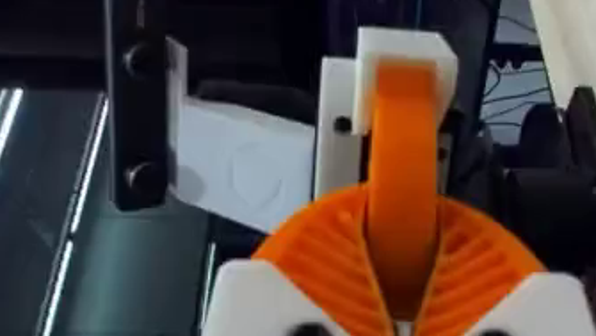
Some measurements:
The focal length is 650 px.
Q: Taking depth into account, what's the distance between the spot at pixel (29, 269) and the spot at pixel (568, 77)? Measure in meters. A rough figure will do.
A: Straight line: 3.0 metres.
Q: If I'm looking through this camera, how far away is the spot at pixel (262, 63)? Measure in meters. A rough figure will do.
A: About 3.1 metres.
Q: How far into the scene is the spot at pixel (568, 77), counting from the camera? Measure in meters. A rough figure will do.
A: Its depth is about 0.5 metres.
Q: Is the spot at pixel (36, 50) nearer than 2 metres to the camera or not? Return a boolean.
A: False
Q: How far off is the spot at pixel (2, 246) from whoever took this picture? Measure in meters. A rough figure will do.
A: That's 3.1 metres.
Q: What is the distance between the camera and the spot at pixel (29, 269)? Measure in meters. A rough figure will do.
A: About 3.1 metres.
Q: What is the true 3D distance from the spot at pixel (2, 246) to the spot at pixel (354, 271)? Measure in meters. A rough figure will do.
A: Close to 3.3 metres.
